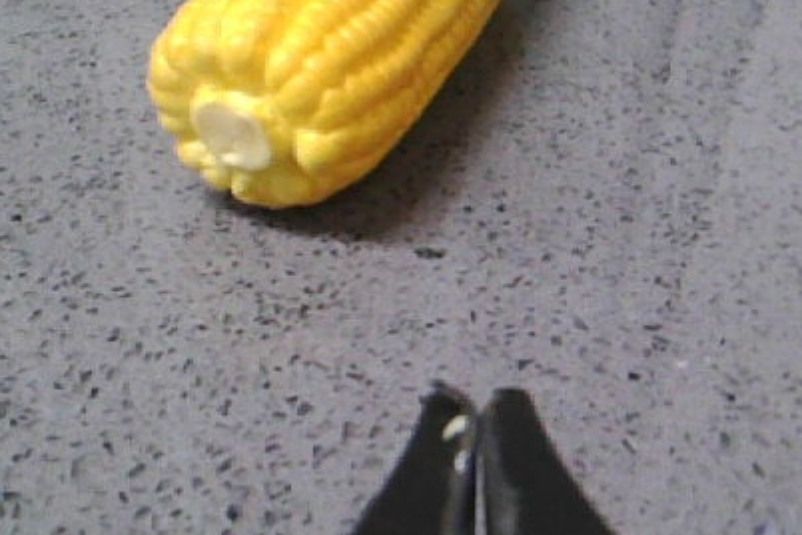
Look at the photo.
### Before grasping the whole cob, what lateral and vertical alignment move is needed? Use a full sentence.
Centering the claw on the whole cob means moving it 2.4 cm to the left and 3.6 cm up.

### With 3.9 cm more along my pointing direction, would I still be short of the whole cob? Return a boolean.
true

